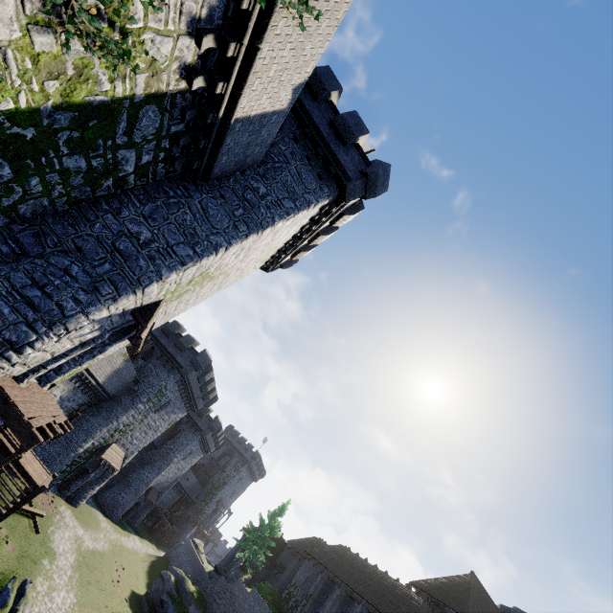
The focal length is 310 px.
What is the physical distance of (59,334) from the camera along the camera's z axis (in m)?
8.23

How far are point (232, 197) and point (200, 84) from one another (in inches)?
171

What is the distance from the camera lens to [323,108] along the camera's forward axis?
14.9m

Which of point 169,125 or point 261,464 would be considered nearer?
point 169,125

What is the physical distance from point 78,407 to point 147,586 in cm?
2340

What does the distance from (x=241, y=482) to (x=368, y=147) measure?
246 ft

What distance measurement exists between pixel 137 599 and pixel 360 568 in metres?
21.6

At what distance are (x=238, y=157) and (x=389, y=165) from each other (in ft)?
26.9

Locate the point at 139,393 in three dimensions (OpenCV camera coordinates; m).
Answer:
(-16.38, 8.50, 30.05)

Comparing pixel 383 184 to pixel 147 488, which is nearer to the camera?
pixel 383 184

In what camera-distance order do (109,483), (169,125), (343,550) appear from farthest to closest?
1. (109,483)
2. (343,550)
3. (169,125)

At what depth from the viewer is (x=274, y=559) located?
136 ft

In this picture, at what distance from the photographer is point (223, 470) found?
68438 millimetres

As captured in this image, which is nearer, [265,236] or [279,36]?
[279,36]

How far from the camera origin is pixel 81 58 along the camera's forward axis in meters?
5.46

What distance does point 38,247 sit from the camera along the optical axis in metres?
8.22

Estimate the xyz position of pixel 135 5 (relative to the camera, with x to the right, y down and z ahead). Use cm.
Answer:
(-291, -513, 522)

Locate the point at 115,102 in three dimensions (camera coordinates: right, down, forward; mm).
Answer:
(-4142, -4433, 6645)

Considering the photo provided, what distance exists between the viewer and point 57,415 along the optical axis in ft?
41.9

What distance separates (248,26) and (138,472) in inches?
2007

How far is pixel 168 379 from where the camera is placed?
31375mm

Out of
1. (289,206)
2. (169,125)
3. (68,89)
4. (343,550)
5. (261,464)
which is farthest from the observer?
(261,464)

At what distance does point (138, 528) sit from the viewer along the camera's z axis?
46719 mm
